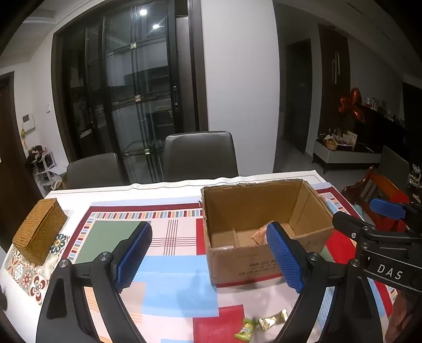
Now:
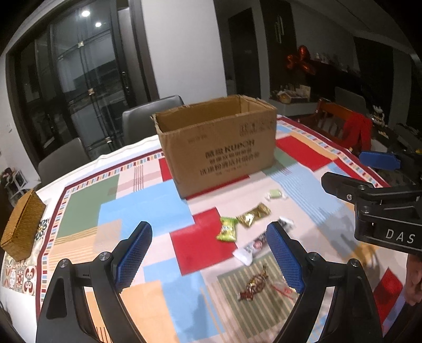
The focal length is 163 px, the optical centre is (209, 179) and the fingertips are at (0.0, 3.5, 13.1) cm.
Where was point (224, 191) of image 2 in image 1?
[256, 287]
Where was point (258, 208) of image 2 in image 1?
[280, 314]
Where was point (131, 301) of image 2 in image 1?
out of view
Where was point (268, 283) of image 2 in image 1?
out of view
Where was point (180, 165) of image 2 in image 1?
[221, 266]
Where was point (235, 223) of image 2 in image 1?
[255, 325]
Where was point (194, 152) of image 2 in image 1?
[240, 264]
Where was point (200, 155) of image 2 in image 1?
[245, 264]
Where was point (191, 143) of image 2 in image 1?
[240, 258]
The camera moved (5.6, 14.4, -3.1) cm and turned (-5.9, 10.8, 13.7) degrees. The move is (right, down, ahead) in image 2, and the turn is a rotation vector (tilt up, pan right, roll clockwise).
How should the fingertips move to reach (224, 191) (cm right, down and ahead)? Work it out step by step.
Same point in image 1: (256, 287)
Lens distortion: too large to triangulate
Estimated depth ≈ 33.7 cm
Right of the camera = (x − centre x) × depth ÷ focal length = (224 − 209) × 33.7 ÷ 163 = 3.1 cm
Down from the camera = (y − centre y) × depth ÷ focal length = (191 − 179) × 33.7 ÷ 163 = 2.5 cm
Offset = (right, down, depth) − fingertips = (3.1, 2.5, 33.7) − (0.0, 3.5, 13.1) = (3.1, -1.0, 20.6) cm
Between the fingers? no
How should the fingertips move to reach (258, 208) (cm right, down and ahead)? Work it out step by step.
Same point in image 1: (280, 314)
Lens distortion: too large to triangulate
Estimated depth ≈ 28.1 cm
Right of the camera ≈ 8.9 cm
Down from the camera ≈ 5.2 cm
Offset = (right, down, depth) − fingertips = (8.9, 5.2, 28.1) − (0.0, 3.5, 13.1) = (8.9, 1.7, 15.0) cm
Between the fingers? no
